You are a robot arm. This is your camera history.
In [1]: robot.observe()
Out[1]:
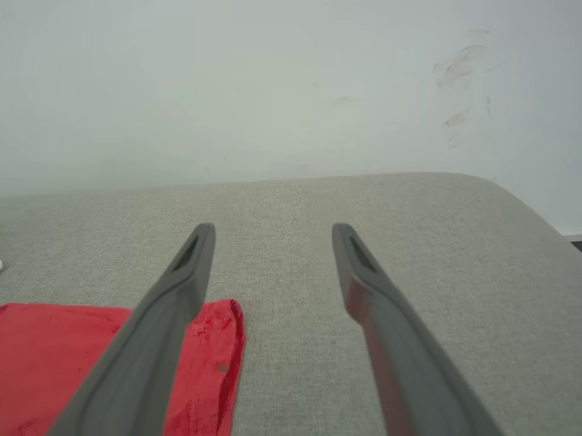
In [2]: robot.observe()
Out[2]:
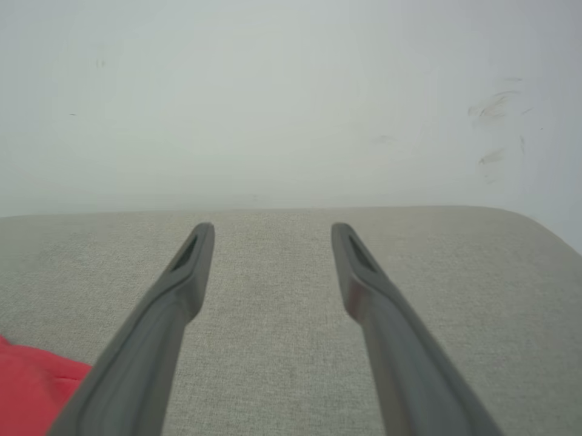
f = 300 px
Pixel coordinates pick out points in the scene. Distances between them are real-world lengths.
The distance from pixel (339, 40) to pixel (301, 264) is 0.41 m.
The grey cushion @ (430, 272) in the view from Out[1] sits 0.28 m from the camera.
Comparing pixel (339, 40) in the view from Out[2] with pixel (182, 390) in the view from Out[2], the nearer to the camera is pixel (182, 390) in the view from Out[2].
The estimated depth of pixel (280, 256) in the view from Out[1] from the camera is 0.29 m.
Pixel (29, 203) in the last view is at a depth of 0.73 m.
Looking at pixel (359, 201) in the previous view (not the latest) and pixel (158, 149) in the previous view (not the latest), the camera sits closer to pixel (359, 201) in the previous view (not the latest).
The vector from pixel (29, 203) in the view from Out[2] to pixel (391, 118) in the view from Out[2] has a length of 0.92 m.
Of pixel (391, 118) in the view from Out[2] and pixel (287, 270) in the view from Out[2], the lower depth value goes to pixel (287, 270) in the view from Out[2].
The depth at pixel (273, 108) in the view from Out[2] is 0.57 m.
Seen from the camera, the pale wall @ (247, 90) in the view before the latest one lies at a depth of 0.51 m.
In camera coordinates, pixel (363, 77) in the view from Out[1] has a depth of 0.51 m.
